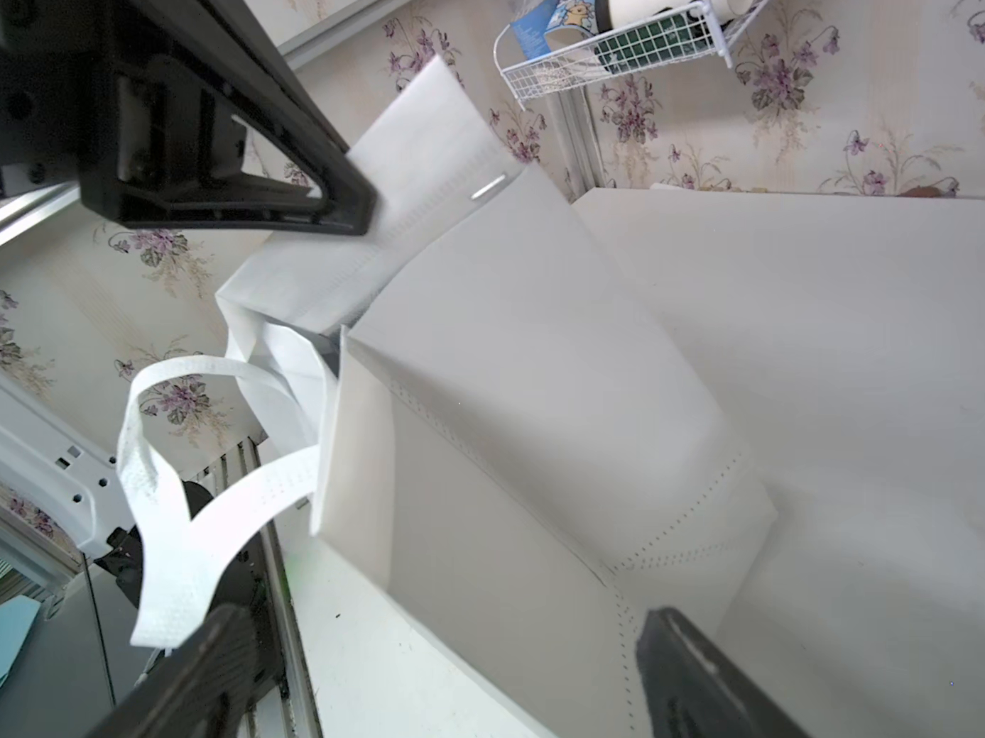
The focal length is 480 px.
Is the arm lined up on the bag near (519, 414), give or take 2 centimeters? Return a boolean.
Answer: false
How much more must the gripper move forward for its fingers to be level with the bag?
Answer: 9.5 centimeters
